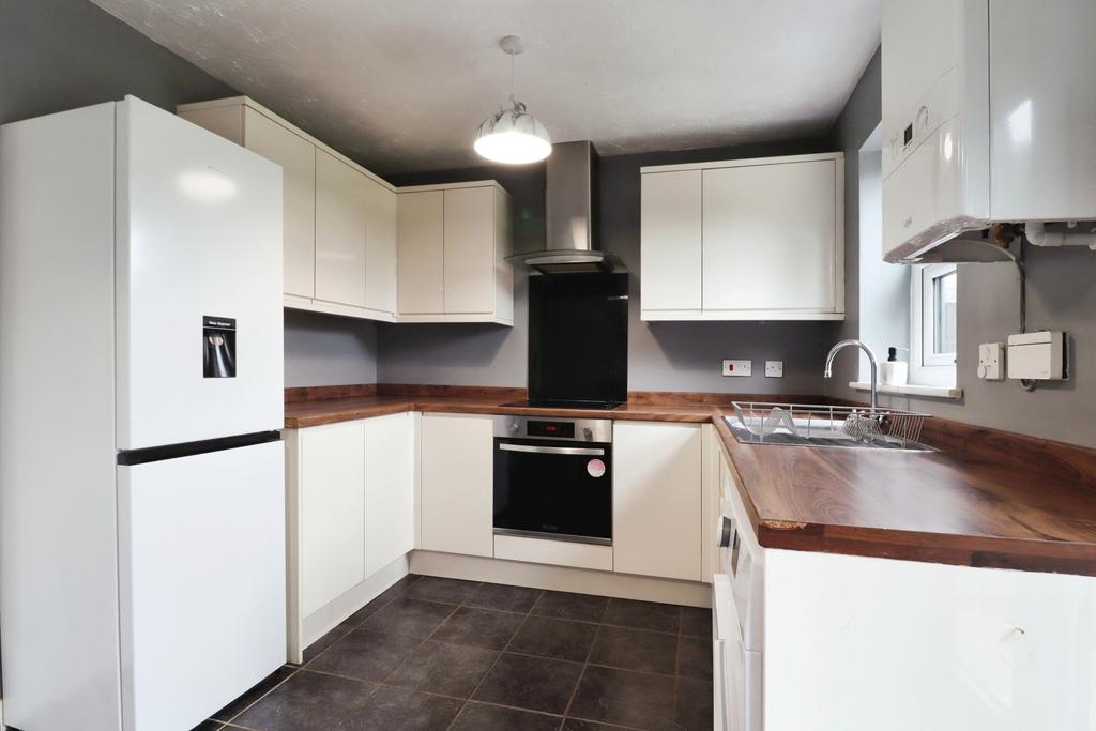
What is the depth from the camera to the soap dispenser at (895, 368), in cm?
196.4
